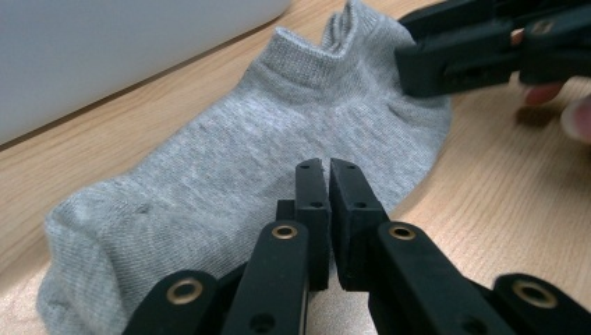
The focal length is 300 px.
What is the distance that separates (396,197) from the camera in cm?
10.8

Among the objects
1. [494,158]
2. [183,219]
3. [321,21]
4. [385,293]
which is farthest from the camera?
[321,21]

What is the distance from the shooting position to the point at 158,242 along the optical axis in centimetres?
8.4

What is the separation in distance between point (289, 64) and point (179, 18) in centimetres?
4.9

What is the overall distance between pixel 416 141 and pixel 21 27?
0.130 m

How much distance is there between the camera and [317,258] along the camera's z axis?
0.233 ft

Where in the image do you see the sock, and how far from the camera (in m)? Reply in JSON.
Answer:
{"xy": [230, 152], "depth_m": 0.103}

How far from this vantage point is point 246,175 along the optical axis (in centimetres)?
10.1

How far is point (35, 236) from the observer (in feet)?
0.311

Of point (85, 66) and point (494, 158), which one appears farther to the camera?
point (494, 158)

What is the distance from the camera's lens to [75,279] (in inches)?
2.94

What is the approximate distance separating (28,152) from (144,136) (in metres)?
0.038

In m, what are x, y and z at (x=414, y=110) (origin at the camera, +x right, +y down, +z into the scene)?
(0.047, -0.022, 0.119)

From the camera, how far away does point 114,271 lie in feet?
0.258

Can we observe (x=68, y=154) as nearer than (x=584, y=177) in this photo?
Yes

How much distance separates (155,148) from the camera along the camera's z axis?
0.111 metres

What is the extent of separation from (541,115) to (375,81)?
0.393ft

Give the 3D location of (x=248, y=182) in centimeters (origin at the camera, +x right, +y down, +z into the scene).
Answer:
(-1.6, 0.5, 10.1)
